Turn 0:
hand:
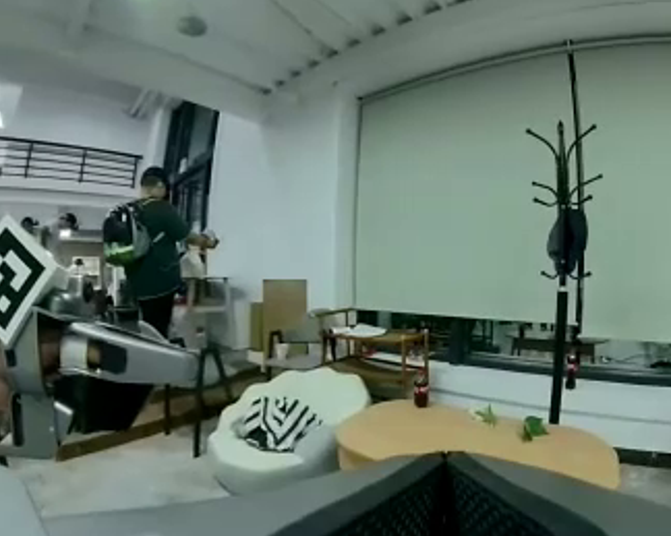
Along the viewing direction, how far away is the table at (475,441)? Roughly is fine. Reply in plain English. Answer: Depth: 0.9 metres.
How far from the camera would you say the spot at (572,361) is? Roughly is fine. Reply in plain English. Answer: 1.3 metres, roughly.
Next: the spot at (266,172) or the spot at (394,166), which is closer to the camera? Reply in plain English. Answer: The spot at (394,166) is in front.
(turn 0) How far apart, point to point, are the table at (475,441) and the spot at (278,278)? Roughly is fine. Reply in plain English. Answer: approx 2.4 metres
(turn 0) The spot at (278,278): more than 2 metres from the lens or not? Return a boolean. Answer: True
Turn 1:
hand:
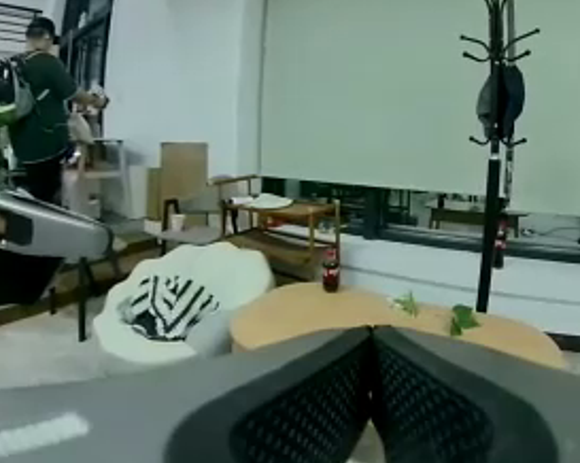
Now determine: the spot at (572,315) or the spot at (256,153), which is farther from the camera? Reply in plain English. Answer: The spot at (256,153), I'd say.
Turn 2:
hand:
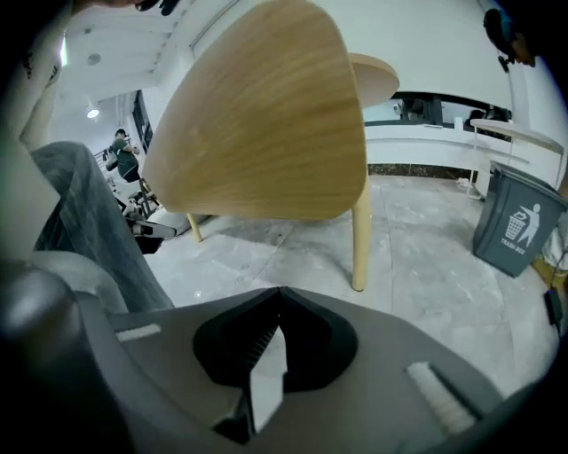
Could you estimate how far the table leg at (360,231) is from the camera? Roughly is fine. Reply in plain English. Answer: Its depth is about 0.2 metres.
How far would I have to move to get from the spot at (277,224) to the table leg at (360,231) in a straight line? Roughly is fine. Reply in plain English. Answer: Close to 0.5 metres.
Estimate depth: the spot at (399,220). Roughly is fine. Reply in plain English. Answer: 0.4 metres, roughly.
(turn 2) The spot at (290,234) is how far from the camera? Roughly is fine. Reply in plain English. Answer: It's 0.6 metres away.
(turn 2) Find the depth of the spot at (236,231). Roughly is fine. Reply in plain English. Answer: Somewhere near 0.7 metres.
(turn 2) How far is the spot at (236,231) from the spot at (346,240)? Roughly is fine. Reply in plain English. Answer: 0.6 metres or so.
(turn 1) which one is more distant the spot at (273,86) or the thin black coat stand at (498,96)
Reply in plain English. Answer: That's the spot at (273,86).
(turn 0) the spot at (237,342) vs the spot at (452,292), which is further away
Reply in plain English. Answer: That's the spot at (237,342).
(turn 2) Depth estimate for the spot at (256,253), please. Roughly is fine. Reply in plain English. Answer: Estimated at 0.5 metres.
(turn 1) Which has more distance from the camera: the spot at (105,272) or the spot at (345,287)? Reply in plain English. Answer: Looks like the spot at (105,272).
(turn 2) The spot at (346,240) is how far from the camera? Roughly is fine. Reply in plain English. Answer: It's about 0.5 metres away.
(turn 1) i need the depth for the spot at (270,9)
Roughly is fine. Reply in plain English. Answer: 2.1 metres from the camera.
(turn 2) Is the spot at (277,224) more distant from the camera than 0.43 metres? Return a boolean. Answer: True
